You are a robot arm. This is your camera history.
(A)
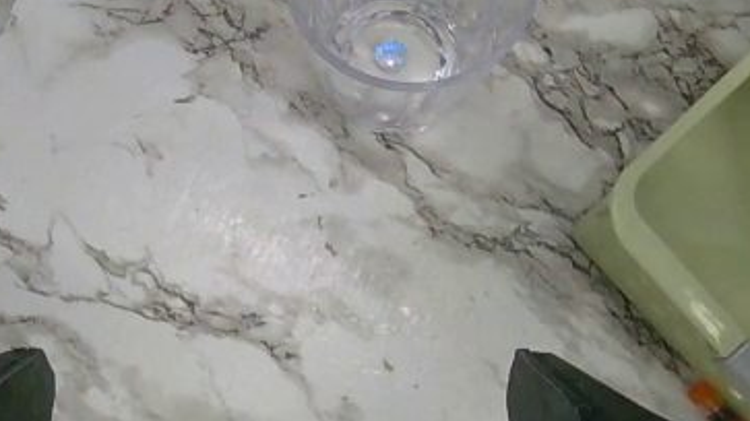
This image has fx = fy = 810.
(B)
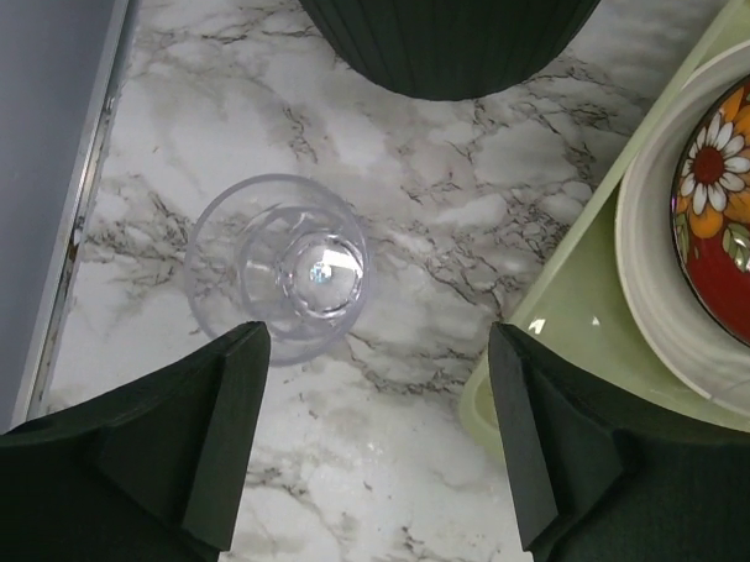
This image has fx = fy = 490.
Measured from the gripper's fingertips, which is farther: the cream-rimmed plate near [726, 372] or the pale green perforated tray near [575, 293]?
the cream-rimmed plate
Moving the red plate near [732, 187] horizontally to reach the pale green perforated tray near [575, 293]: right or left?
left
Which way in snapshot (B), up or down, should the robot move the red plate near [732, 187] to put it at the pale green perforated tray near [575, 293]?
down
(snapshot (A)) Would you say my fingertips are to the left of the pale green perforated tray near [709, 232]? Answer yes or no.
yes
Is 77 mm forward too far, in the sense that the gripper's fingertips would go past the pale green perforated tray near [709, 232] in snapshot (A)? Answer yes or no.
no
